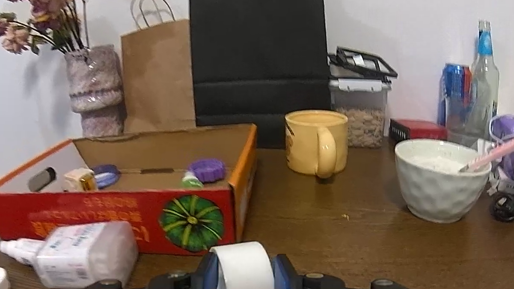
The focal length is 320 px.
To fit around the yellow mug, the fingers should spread 8.9 cm.
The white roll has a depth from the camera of 13.0 cm.
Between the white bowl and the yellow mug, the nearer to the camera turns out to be the white bowl.
